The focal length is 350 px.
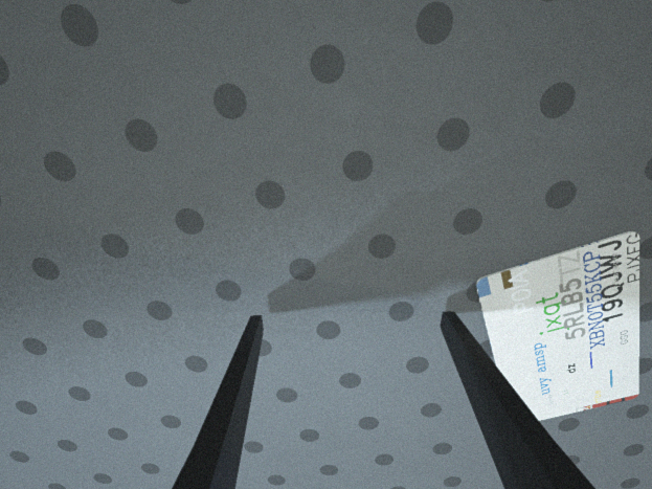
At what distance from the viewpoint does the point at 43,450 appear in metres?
0.174

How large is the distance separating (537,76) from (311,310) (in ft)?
0.335

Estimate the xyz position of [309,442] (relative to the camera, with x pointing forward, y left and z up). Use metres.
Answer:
(0.168, 0.008, -0.096)

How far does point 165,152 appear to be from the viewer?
106mm

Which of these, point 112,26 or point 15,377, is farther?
point 15,377

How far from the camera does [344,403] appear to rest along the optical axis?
0.510ft

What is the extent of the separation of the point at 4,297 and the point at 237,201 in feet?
0.329

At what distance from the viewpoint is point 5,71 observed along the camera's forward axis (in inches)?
3.81

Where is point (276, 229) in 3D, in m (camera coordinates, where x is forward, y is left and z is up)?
(0.117, 0.017, 0.005)

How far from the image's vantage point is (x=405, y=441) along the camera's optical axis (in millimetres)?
167

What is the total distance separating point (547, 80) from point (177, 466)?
0.741 feet

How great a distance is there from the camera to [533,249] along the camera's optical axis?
11.9cm

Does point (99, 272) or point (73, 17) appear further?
point (99, 272)

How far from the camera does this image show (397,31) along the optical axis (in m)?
0.091

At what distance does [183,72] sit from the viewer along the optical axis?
0.096 metres

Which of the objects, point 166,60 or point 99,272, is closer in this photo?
point 166,60

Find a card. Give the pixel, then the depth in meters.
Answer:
[568, 326], 0.133 meters

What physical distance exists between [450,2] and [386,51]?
19mm
